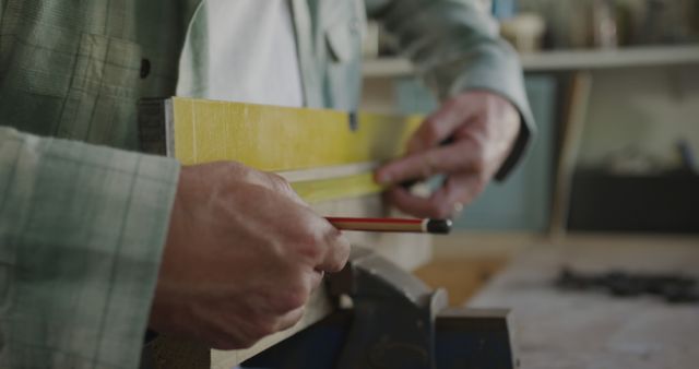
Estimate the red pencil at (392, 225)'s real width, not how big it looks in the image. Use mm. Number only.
9
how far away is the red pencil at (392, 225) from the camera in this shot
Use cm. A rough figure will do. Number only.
95
